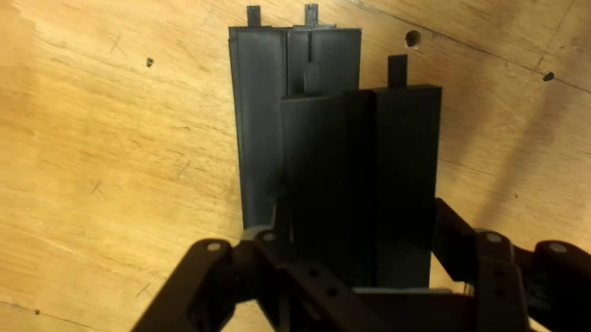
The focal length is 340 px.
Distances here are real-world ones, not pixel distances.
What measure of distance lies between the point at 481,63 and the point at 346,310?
0.646 ft

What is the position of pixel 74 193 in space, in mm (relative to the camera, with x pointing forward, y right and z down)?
(246, -161, 18)

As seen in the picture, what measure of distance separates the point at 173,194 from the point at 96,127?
0.068 metres

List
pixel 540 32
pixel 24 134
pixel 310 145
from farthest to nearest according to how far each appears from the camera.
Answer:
1. pixel 24 134
2. pixel 540 32
3. pixel 310 145

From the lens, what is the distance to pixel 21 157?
0.238m

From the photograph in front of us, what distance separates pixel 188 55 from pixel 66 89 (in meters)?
0.085

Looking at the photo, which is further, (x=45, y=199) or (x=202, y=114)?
(x=45, y=199)

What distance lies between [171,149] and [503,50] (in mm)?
225

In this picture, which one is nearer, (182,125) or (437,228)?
(437,228)

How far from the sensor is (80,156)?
23.7 centimetres

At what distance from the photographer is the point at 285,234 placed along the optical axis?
0.126 meters

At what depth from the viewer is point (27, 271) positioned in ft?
0.877

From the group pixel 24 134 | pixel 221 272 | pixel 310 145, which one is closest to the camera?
pixel 221 272

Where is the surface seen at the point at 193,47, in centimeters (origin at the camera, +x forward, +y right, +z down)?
(21.4, -6.5, -7.6)

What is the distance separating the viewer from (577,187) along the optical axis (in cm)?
23.6

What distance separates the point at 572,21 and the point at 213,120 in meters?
0.230

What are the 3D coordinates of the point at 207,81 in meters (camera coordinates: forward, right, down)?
(0.220, -0.058, -0.056)

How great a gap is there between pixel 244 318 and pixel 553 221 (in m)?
0.245

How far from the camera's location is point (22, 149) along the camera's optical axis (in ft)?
0.776

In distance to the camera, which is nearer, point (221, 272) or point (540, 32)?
point (221, 272)

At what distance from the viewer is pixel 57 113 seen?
22.8 centimetres

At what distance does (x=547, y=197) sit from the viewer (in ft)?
0.783

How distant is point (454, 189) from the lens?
9.40 inches
